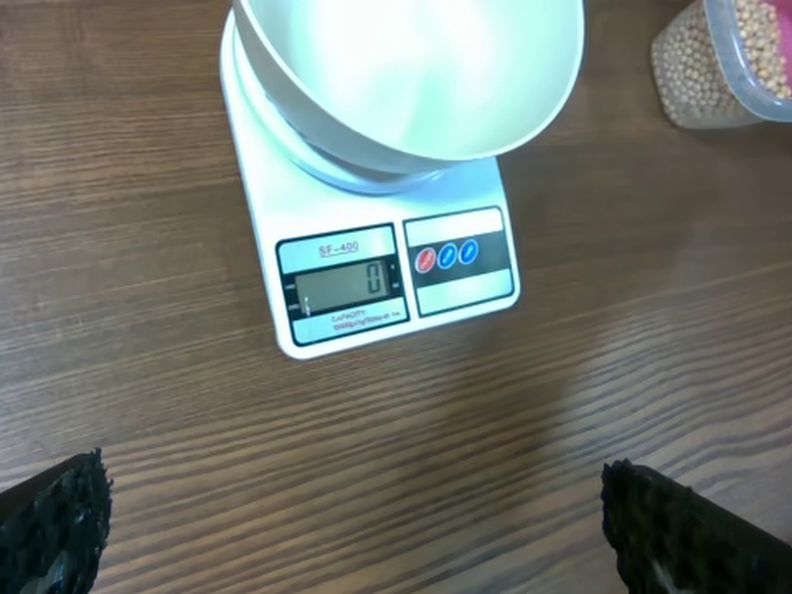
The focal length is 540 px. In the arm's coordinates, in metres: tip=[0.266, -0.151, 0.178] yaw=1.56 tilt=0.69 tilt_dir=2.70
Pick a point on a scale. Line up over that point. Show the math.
Scale: at (393, 271)
Where the gripper would land: (242, 420)
Gap right in the image ~ 0.076 m
Gap up in the image ~ 0.081 m
Image right, in the arm's axes = (cos(yaw), sin(yaw)) = (cos(1.56), sin(1.56)) = (0.011, 1.000)
Image up, in the arm's axes = (-sin(yaw), cos(yaw)) = (-1.000, 0.011)
Move = gap right * image right + gap up * image up = 0.076 * (0.011, 1.000) + 0.081 * (-1.000, 0.011) = (-0.080, 0.077) m
Goal = tip + move = (0.266, -0.151) + (-0.080, 0.077) = (0.186, -0.074) m
Length of the move = sqrt((-0.080)**2 + 0.077**2) = 0.111 m
Lined up to begin with (within 0.02 m)? 0.111 >= 0.02, so no
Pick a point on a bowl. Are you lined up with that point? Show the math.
Bowl: at (401, 75)
Where the gripper would land: (242, 420)
Gap right in the image ~ 0.071 m
Gap up in the image ~ 0.185 m
Image right, in the arm's axes = (cos(yaw), sin(yaw)) = (cos(1.56), sin(1.56)) = (0.011, 1.000)
Image up, in the arm's axes = (-sin(yaw), cos(yaw)) = (-1.000, 0.011)
Move = gap right * image right + gap up * image up = 0.071 * (0.011, 1.000) + 0.185 * (-1.000, 0.011) = (-0.184, 0.073) m
Goal = tip + move = (0.266, -0.151) + (-0.184, 0.073) = (0.082, -0.078) m
Length of the move = sqrt((-0.184)**2 + 0.073**2) = 0.198 m
Lined up (within 0.02 m)? 0.198 >= 0.02, so no
